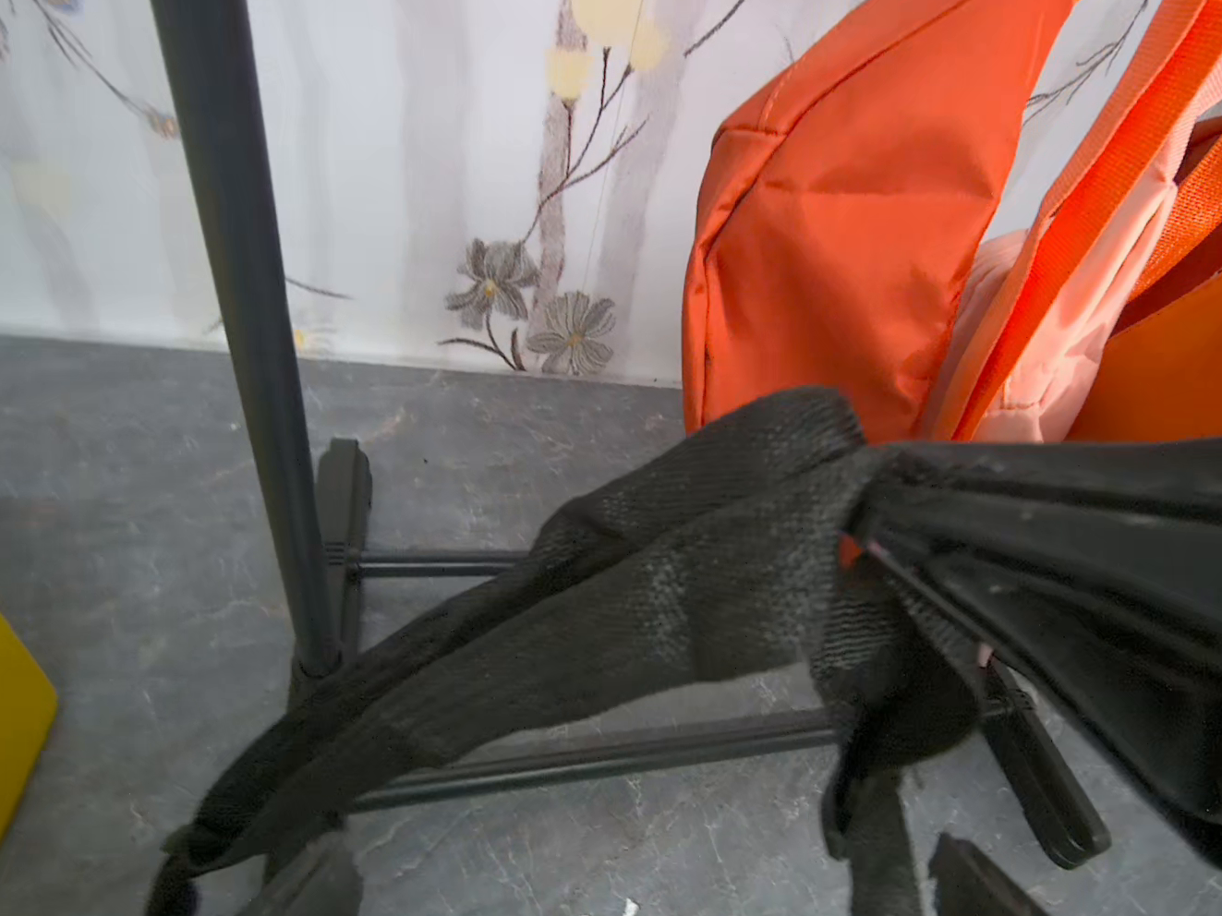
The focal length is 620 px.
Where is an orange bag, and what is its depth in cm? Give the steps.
Position in the image: (856, 173)
Opposite edges: (720, 129), (982, 234)
Apparent size = √((982 - 720)² + (234 - 129)²) = 282 px
Physical size ≈ 11.4 cm
Depth = focal length · physical size / apparent size = 620 · 11.4 / 282 = 25.1 cm
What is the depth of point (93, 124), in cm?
46.7
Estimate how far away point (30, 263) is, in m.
0.515
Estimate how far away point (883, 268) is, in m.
0.262
